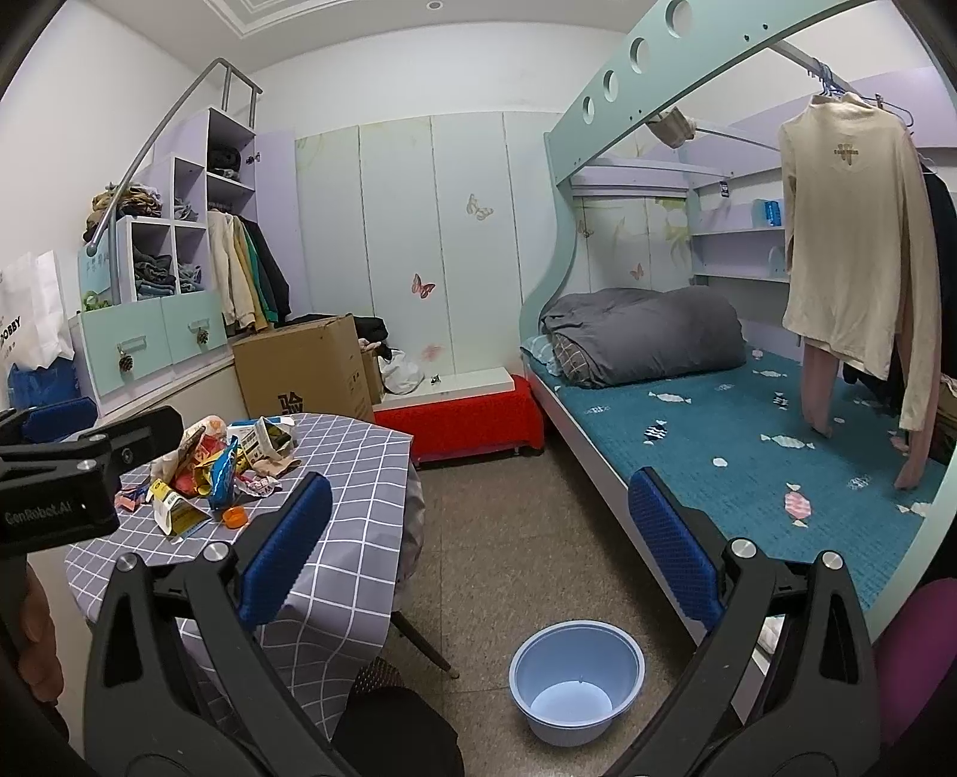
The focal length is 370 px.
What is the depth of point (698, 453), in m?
0.81
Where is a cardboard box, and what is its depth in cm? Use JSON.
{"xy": [370, 360], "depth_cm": 167.0}
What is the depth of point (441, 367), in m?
2.00
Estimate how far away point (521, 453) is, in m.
1.84
